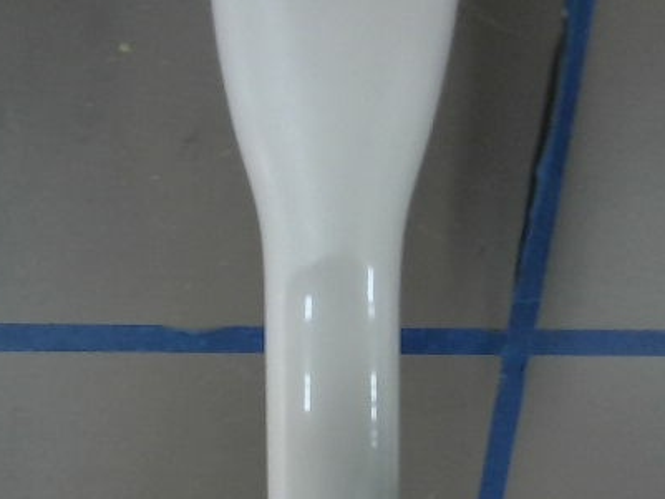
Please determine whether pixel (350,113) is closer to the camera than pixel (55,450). Yes
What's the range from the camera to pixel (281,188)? 5.0 inches
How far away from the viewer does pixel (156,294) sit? 9.7 inches
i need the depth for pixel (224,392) 10.2 inches
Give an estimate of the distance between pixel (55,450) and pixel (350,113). 7.5 inches
